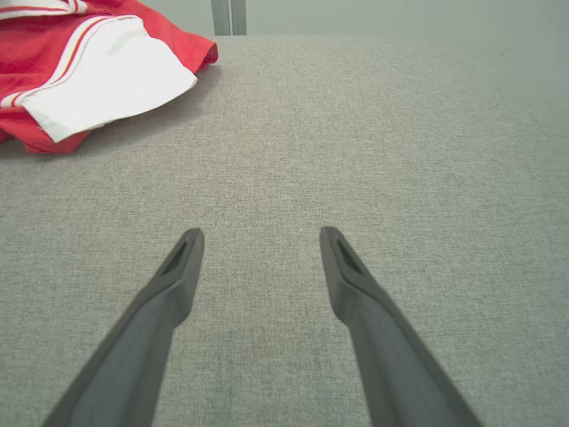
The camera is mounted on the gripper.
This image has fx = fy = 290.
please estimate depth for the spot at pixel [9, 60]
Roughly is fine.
21 cm.

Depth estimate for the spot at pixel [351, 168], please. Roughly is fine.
23 cm.

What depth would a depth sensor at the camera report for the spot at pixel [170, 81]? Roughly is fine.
23 cm.

